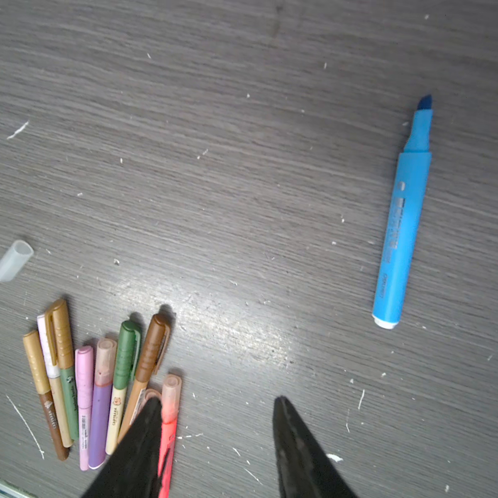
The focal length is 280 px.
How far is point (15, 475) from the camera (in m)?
0.33
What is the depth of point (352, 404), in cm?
20.8
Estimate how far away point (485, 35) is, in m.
0.14
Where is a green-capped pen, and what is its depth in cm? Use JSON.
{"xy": [130, 330], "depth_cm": 22.3}
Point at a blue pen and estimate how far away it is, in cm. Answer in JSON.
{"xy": [415, 158], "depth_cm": 15.0}
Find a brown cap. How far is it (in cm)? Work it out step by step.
Position in the image: (30, 338)
Endpoints: (29, 332), (43, 394)
Apparent span = sqrt((43 - 29)^2 + (394 - 332)^2) = 64 px
Actual span ≈ 5.8 cm
Depth = focal length * actual span / apparent span = 280 * 5.8 / 64 = 25.4 cm
